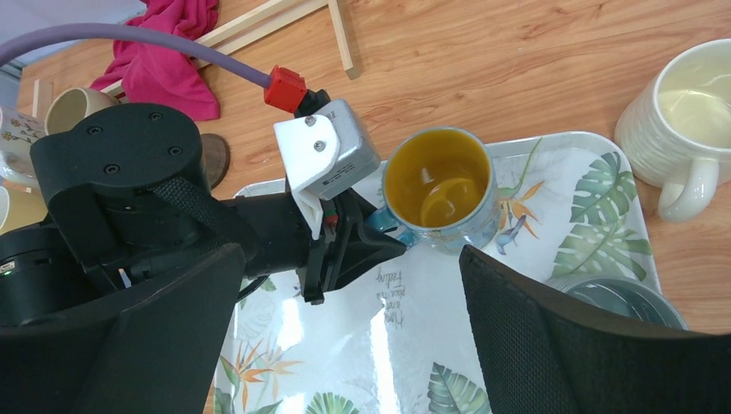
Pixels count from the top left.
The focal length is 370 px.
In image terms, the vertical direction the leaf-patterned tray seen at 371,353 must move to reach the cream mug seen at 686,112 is up.
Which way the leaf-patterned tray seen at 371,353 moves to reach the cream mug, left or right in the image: right.
